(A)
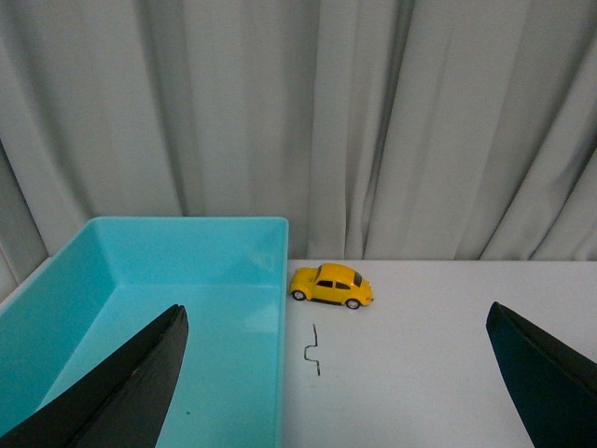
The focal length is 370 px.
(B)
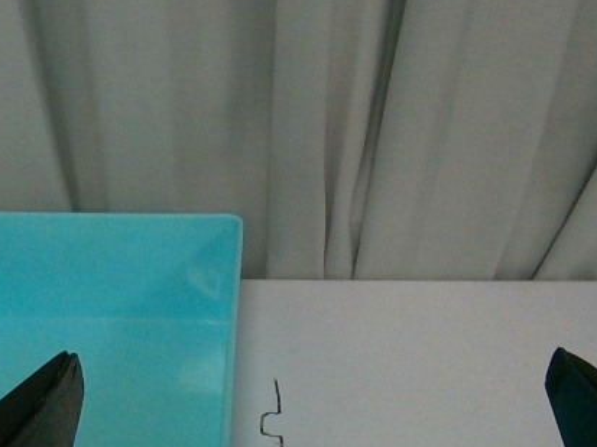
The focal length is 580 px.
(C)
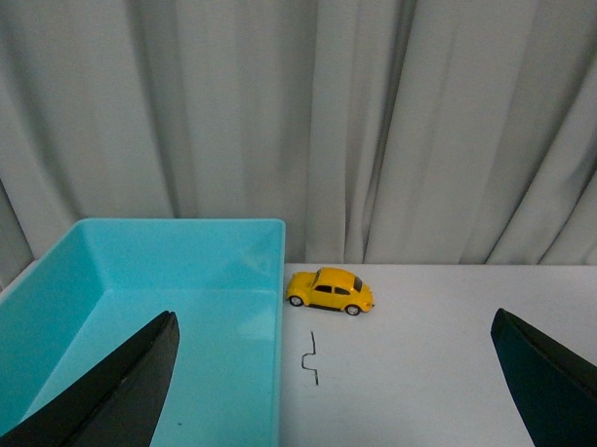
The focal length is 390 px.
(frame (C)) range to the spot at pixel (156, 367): 8.5 cm
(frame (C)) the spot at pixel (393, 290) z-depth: 51.2 cm
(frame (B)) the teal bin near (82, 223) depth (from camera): 44.1 cm
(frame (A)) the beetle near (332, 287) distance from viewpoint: 45.7 cm
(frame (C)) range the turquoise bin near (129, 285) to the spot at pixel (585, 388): 50.5 cm
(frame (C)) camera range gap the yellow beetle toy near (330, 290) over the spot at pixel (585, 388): 38.4 cm
